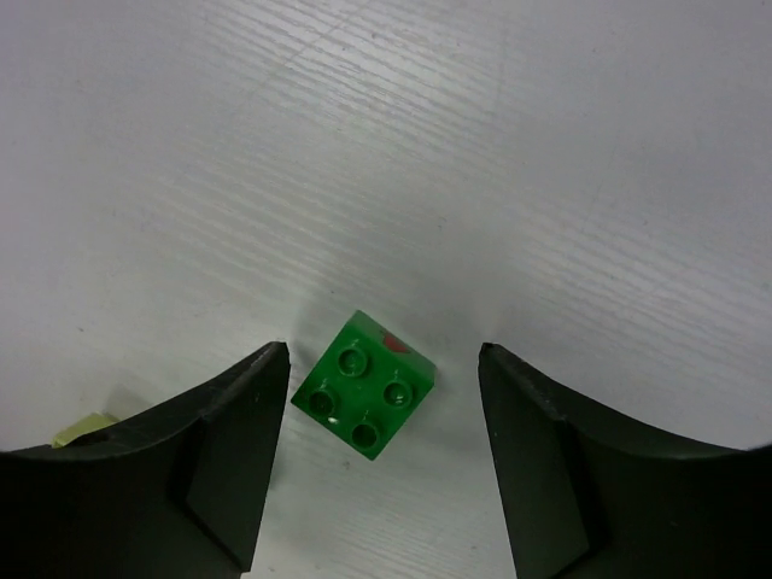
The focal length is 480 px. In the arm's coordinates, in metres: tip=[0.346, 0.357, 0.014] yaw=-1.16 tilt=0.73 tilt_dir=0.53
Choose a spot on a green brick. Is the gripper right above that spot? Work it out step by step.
Green brick: pixel (368, 382)
Where the gripper would land: (382, 354)
Offset right in the image: about -0.003 m
Offset up in the image: about -0.005 m
Image right, in the arm's axes = (cos(yaw), sin(yaw)) = (cos(-1.16), sin(-1.16)) = (0.399, -0.917)
Image up, in the arm's axes = (-sin(yaw), cos(yaw)) = (0.917, 0.399)
Move = offset right * image right + offset up * image up = -0.003 * (0.399, -0.917) + (-0.005) * (0.917, 0.399) = (-0.006, 0.001) m
Target = tip + move = (0.346, 0.357) + (-0.006, 0.001) = (0.340, 0.358) m
Length of the move = sqrt((-0.006)^2 + 0.001^2) = 0.006 m
Lined up (within 0.02 m)? 0.006 < 0.02, so yes
